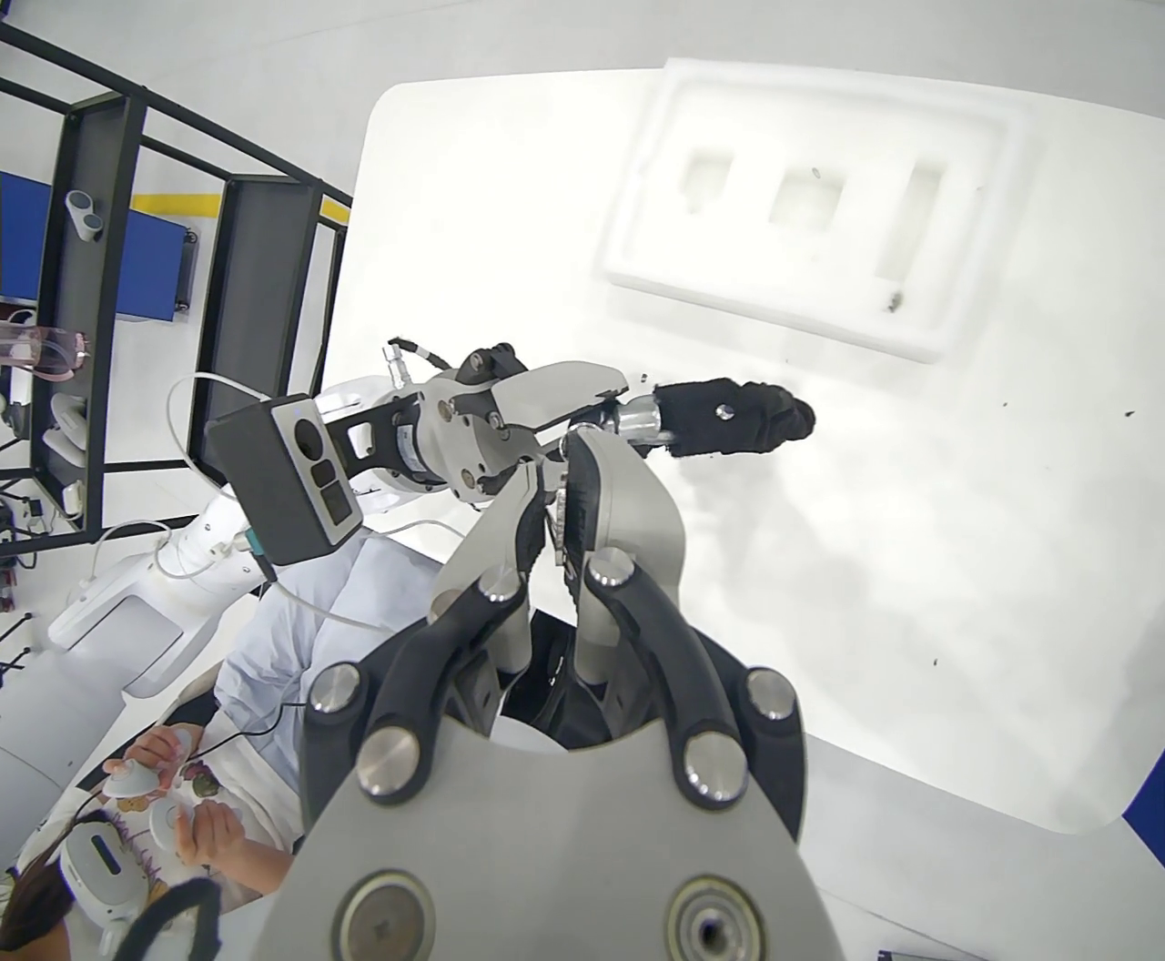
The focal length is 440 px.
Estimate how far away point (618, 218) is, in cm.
41.9
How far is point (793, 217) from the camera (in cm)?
36.6
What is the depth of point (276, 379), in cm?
103.3
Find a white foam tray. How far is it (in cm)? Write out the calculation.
Pixel: (818, 119)
Opposite edges: (638, 142), (994, 233)
Size in pixels = sqrt((994 - 638)^2 + (233 - 142)^2) = 367 px
Real size: about 31.3 cm
Distance = focal length * real size / size in pixels = 440 * 31.3 / 367 = 37.5 cm
